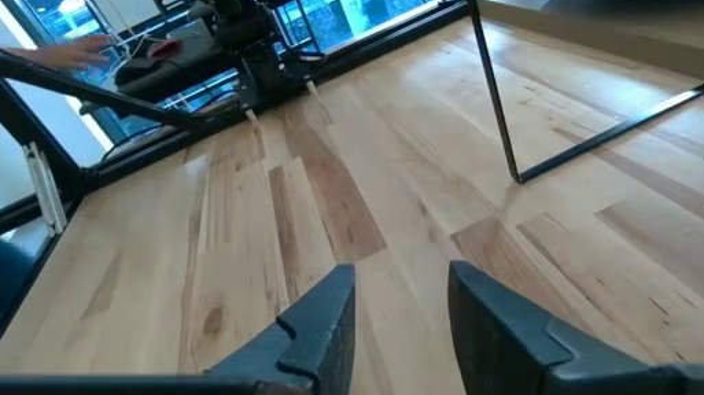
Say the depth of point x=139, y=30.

Roughly 324.2 cm.

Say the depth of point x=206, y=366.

Roughly 32.4 cm.

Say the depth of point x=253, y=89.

Roughly 74.4 cm.

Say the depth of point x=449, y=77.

Roughly 57.0 cm.

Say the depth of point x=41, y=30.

Roughly 315.7 cm.

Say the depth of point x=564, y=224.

Roughly 30.5 cm.

